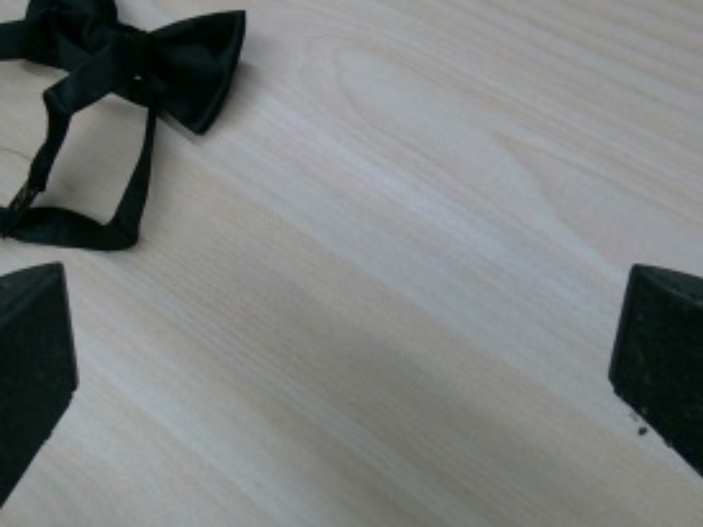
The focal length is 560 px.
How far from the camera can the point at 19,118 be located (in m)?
0.212

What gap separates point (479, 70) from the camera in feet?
0.703

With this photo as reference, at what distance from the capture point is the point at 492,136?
0.207 m

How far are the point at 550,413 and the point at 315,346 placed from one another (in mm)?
76

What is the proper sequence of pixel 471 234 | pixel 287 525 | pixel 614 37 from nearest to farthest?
pixel 287 525
pixel 471 234
pixel 614 37

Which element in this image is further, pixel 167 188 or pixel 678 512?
pixel 167 188

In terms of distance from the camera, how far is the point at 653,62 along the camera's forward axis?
0.702 ft

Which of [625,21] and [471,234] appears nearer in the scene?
[471,234]

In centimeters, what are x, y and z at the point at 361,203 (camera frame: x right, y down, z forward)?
(0.3, -2.2, 20.0)

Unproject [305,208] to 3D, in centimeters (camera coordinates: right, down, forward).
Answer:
(-1.7, -2.0, 20.0)

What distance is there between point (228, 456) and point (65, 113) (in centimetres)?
12.3

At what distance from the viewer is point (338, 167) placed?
0.670 feet

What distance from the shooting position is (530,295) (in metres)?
0.190

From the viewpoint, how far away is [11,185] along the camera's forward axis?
0.204 m

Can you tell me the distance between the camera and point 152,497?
0.568ft

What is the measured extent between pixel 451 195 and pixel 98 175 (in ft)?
0.435

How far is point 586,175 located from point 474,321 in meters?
0.066

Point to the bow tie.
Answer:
(134, 49)
